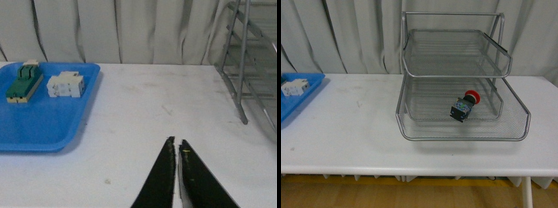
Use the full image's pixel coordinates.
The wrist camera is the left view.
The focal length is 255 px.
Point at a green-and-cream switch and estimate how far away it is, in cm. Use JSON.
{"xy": [24, 82], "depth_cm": 60.1}
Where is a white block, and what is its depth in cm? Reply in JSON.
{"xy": [65, 85], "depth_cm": 57.8}
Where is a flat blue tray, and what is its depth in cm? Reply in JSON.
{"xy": [16, 113], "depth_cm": 53.9}
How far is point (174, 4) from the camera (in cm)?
63.7
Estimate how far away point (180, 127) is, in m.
0.511
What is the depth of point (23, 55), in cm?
72.9
